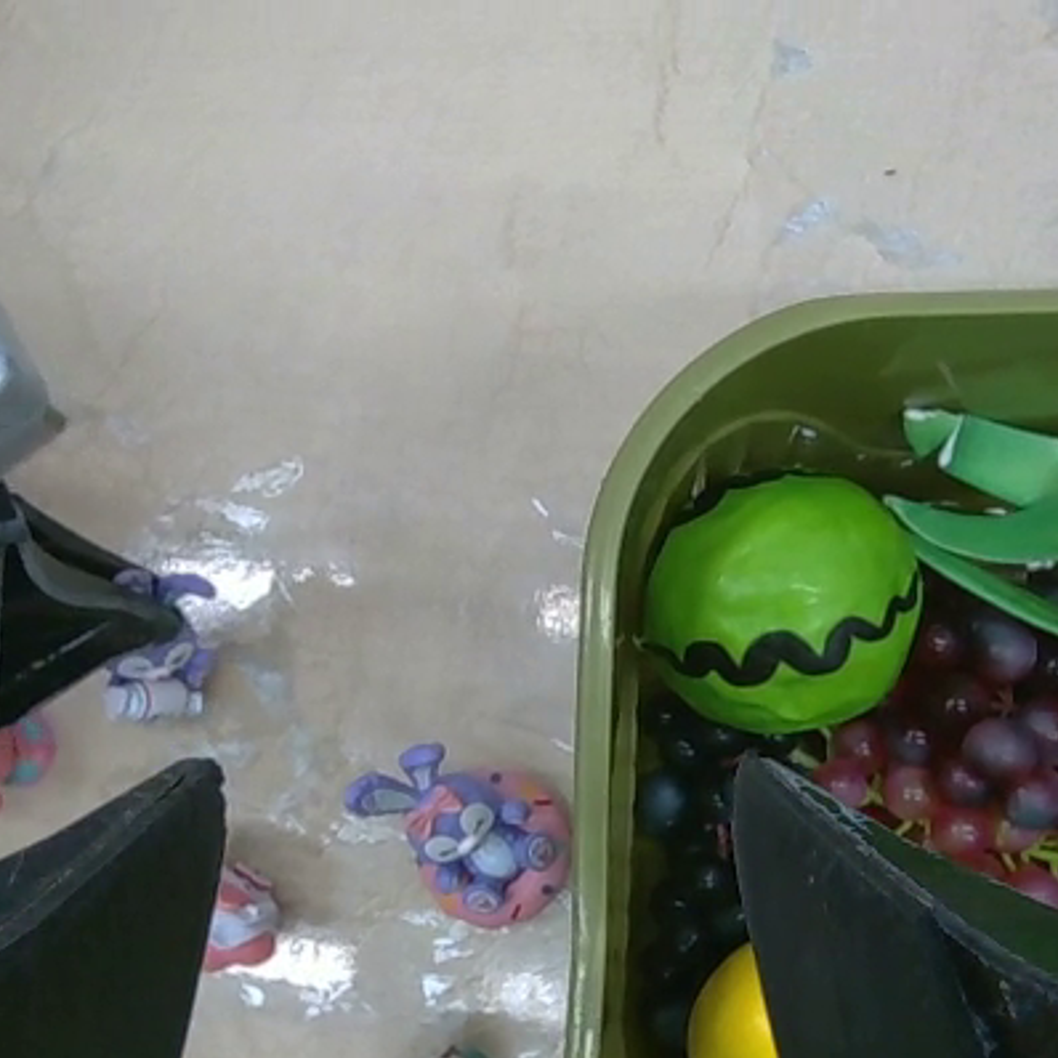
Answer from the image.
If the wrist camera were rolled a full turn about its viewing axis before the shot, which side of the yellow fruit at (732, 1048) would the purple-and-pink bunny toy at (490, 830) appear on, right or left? Left
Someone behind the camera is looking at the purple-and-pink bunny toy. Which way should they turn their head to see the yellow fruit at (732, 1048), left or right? Right
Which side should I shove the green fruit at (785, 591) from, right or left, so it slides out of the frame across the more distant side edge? Right
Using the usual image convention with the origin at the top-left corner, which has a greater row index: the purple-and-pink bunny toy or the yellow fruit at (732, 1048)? The yellow fruit
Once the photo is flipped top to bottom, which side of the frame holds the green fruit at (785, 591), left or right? Right
